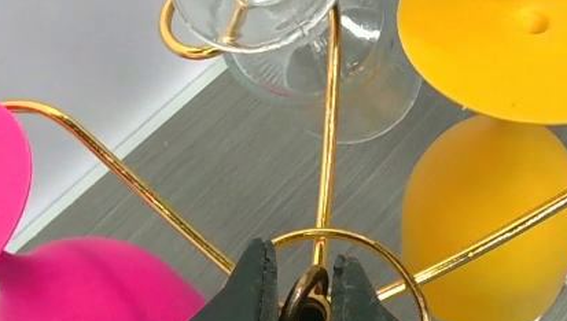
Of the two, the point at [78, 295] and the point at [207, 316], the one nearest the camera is the point at [207, 316].
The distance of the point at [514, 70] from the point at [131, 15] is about 46.3 cm.
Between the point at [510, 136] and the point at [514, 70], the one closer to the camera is the point at [514, 70].
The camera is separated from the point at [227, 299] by 10.5 cm.
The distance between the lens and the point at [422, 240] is 23.3 cm.
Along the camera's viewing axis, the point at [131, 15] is 55.2 cm out.
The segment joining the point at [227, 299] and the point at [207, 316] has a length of 0.7 cm.
